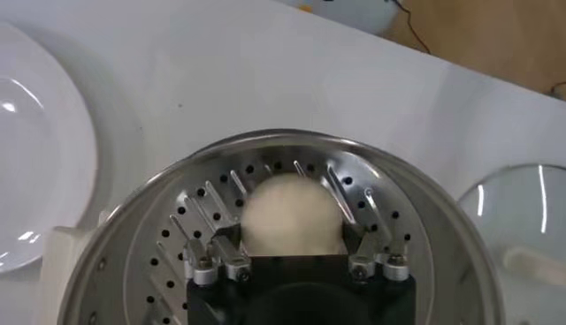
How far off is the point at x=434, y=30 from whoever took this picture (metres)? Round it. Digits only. 1.02
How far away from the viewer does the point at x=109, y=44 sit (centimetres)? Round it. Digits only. 36
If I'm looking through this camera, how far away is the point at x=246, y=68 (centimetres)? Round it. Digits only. 38
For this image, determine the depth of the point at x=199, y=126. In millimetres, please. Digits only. 382
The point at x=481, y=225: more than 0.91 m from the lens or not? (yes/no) no
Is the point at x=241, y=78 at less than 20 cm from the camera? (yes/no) no
